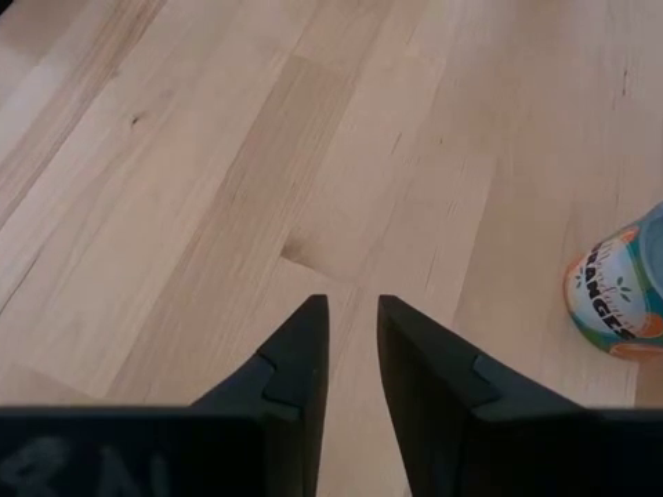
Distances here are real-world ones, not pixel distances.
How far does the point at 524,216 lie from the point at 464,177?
0.04m

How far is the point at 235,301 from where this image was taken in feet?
0.73

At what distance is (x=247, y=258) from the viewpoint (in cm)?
23.2

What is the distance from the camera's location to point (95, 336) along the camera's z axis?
0.690ft

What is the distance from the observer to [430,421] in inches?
2.95

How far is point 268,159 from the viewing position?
255mm

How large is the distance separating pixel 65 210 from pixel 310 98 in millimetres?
152

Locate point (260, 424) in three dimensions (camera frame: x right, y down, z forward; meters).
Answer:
(-0.006, 0.014, 0.035)

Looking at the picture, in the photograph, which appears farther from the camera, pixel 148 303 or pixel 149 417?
pixel 148 303

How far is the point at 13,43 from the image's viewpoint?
0.886 feet

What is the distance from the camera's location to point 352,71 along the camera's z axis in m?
0.28

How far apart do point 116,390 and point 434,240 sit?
0.573 feet

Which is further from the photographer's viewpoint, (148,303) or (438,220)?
(438,220)

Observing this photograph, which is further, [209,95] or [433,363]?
[209,95]

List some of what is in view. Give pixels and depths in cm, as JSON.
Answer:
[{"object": "orange-labelled can", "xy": [662, 278], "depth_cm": 19.3}]

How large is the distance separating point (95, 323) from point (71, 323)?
0.01m

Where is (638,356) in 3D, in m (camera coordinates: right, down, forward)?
(0.148, 0.053, 0.221)

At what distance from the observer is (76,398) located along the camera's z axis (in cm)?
19.9
